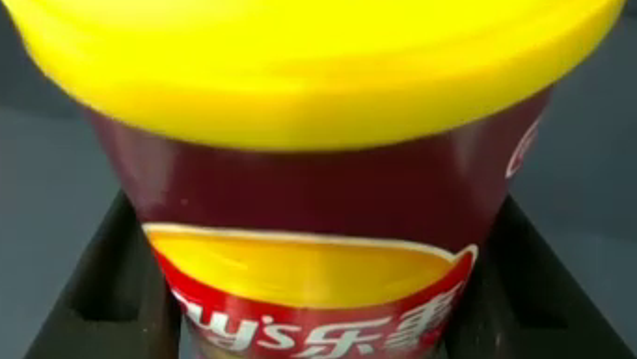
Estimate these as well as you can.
**Question:** I want to know how far point <302, 194> is from the camera.
**Answer:** 5.7 cm

**Question:** How far from point <442, 285> is point <302, 194>?
**Answer:** 3.2 cm

**Question:** How much larger is the depth of point <40, 136> than that of point <395, 235>?
**Answer:** 24.6 cm

**Question:** depth of point <75, 226>
**Answer:** 27.8 cm

**Question:** Please tell me the depth of point <13, 188> as seen from the camera.
**Answer:** 29.0 cm

**Question:** Give me the depth of point <222, 259>.
**Answer:** 6.8 cm

